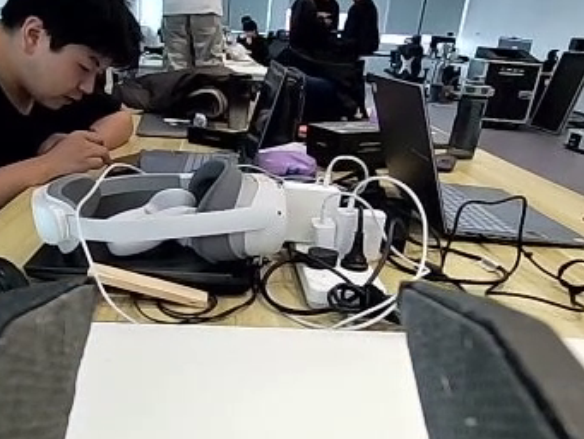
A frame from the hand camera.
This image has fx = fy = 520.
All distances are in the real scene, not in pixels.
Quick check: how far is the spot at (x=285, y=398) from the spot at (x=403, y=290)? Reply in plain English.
I'd say 0.351 m.

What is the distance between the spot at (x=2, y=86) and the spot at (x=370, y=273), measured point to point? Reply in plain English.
~0.758 m

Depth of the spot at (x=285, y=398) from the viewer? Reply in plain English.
0.421 m.

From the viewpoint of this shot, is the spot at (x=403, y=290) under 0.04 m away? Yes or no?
No

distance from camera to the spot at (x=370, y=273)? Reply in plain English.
Looks like 0.629 m.

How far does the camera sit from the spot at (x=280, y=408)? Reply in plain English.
0.408 m from the camera.

